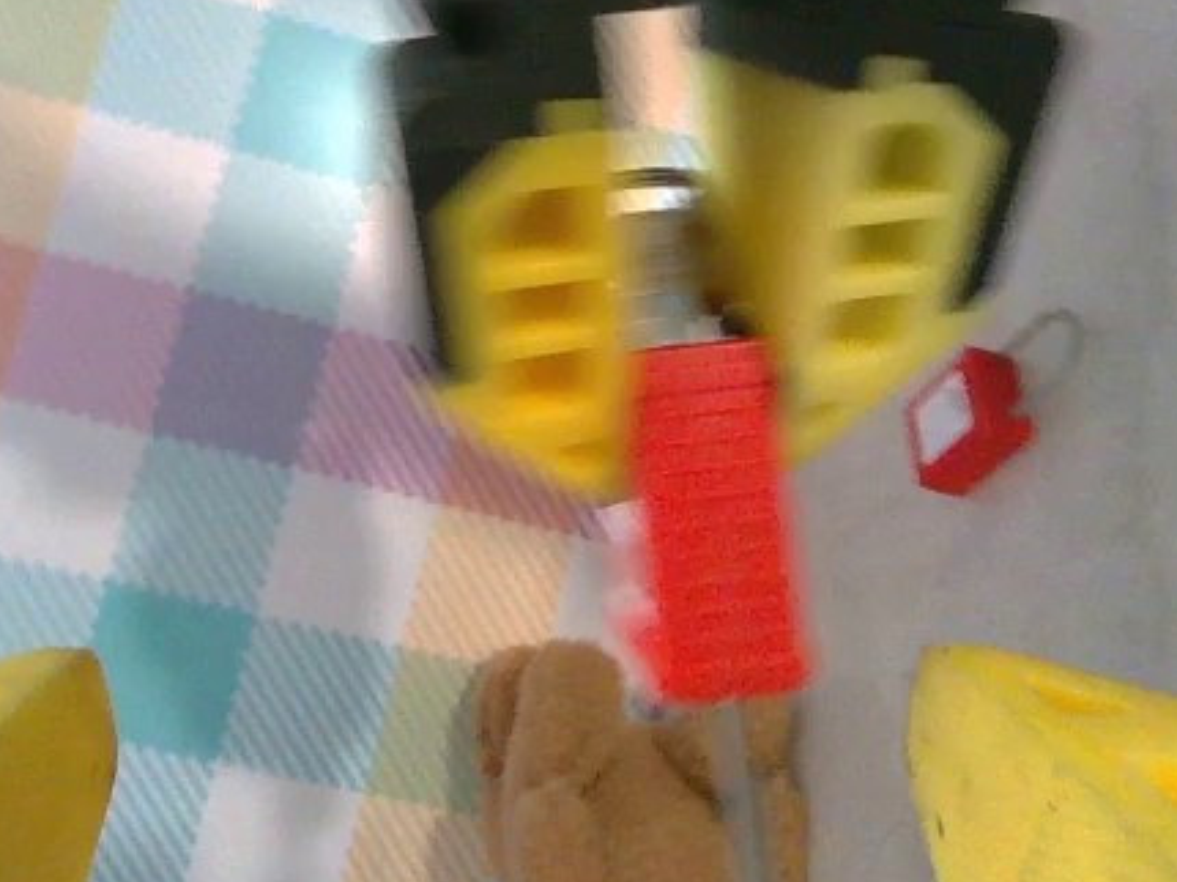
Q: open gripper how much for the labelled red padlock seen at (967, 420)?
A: 3.9cm
